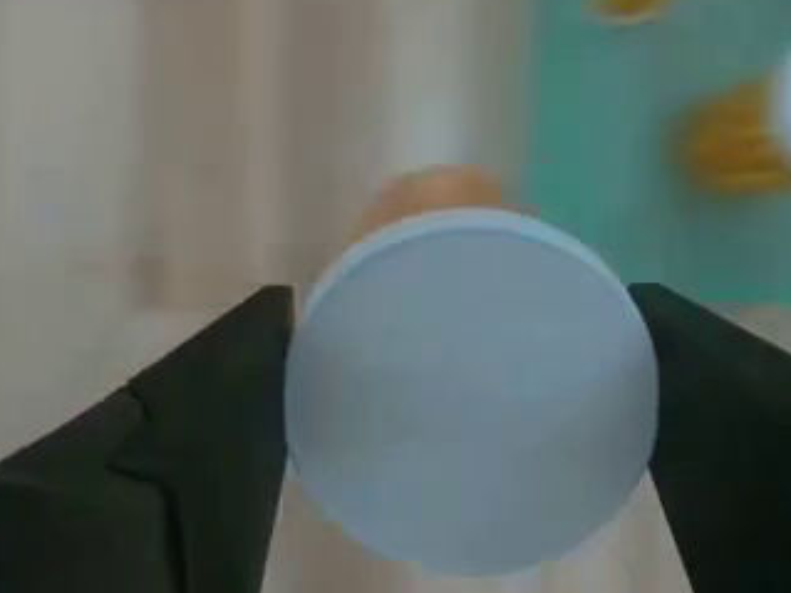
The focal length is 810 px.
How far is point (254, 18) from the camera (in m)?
0.270
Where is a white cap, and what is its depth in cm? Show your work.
Location: (472, 361)
Edges: (471, 209), (471, 574)
Apparent size = 574 - 209 = 365 px
Actual size ≈ 4.8 cm
Depth = focal length · actual size / apparent size = 810 · 4.8 / 365 = 10.7 cm
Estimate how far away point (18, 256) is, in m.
0.247
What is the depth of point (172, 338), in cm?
25.1
